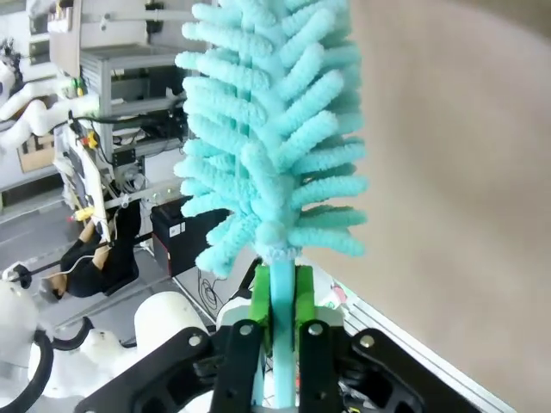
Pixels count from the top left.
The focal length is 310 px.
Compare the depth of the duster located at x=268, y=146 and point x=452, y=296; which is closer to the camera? The closer one is the duster located at x=268, y=146.
